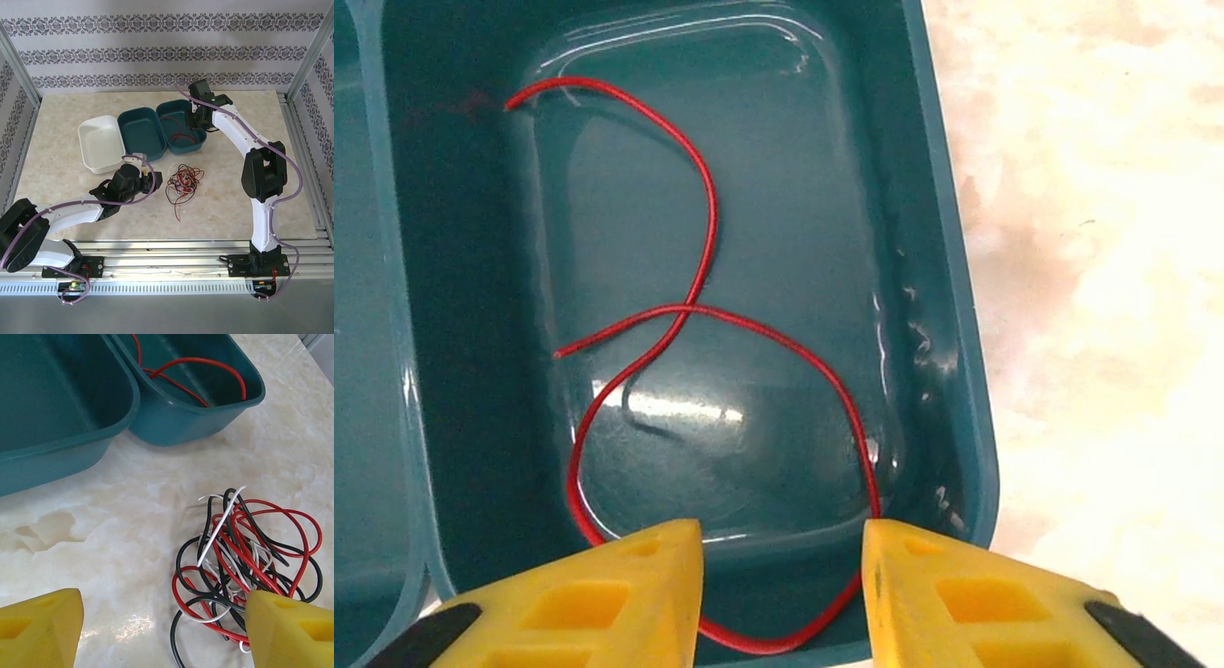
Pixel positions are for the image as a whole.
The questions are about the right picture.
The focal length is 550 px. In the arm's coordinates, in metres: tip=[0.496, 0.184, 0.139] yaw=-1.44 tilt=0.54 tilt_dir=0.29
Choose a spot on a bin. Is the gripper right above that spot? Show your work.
Bin: pixel (953, 279)
Where the gripper would land: (809, 455)
Offset right in the picture ≈ 0.043 m
Offset up in the picture ≈ 0.056 m
Picture right, in the arm's axes = (cos(yaw), sin(yaw)) = (cos(-1.44), sin(-1.44)) = (0.130, -0.991)
Picture up, in the arm's axes = (-sin(yaw), cos(yaw)) = (0.991, 0.130)
Move = offset right × picture right + offset up × picture up = 0.043 × (0.130, -0.991) + 0.056 × (0.991, 0.130) = (0.061, -0.035) m
Goal = tip + move = (0.496, 0.184) + (0.061, -0.035) = (0.557, 0.149) m
Length of the move = √(0.061² + (-0.035)²) = 0.070 m
Lined up (within 0.02 m)? 0.070 ≥ 0.02, so no
